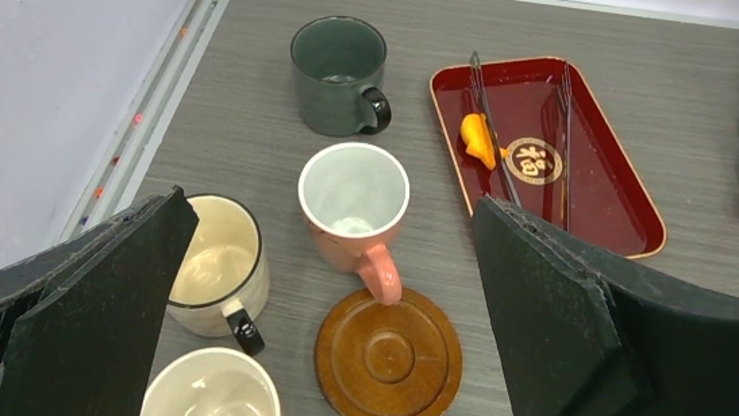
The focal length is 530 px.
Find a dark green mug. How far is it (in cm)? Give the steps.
Position in the image: (338, 53)
Opposite edges: (295, 79), (382, 73)
Size in pixels = sqrt((382 - 295)^2 + (79 - 73)^2) = 87 px
Real size: about 8.0 cm
Distance = focal length * real size / size in pixels = 530 * 8.0 / 87 = 48.7 cm
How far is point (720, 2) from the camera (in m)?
0.647
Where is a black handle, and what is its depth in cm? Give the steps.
Position in the image: (246, 332)
Opposite edges: (234, 311), (257, 353)
Size in pixels = sqrt((257 - 234)^2 + (353 - 311)^2) = 48 px
Real size: about 3.3 cm
Distance = focal length * real size / size in pixels = 530 * 3.3 / 48 = 36.4 cm
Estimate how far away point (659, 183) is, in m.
0.509
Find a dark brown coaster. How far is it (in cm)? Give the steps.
Position in the image: (389, 361)
Opposite edges: (316, 361), (461, 361)
Size in pixels = 461 - 316 = 145 px
Real size: about 10.8 cm
Distance = focal length * real size / size in pixels = 530 * 10.8 / 145 = 39.5 cm
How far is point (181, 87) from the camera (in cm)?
57.9
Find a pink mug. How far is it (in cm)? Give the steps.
Position in the image: (354, 185)
Opposite edges: (347, 271), (357, 142)
Size in pixels = sqrt((357 - 347)^2 + (271 - 142)^2) = 129 px
Real size: about 10.4 cm
Distance = focal length * real size / size in pixels = 530 * 10.4 / 129 = 42.7 cm
